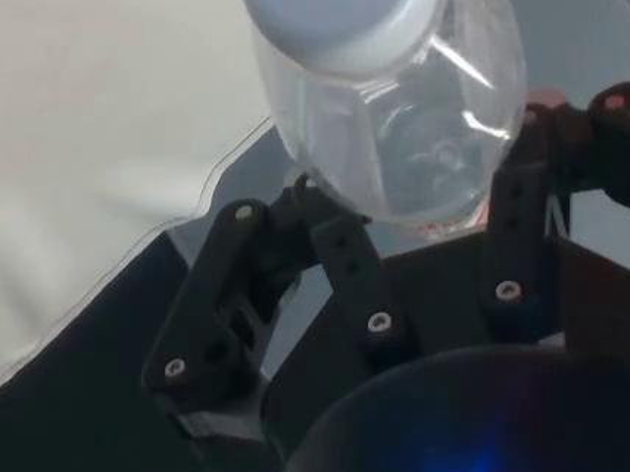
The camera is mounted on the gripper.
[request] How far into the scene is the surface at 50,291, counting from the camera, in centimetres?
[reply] That's 77.8 centimetres.
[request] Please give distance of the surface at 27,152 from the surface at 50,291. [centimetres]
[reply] The distance is about 27.6 centimetres.
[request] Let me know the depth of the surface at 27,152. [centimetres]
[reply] About 52.7 centimetres from the camera.
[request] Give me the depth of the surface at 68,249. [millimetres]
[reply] The depth is 709 millimetres.
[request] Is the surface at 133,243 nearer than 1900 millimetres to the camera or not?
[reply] Yes.
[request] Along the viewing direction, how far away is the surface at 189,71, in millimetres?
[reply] About 562 millimetres from the camera.
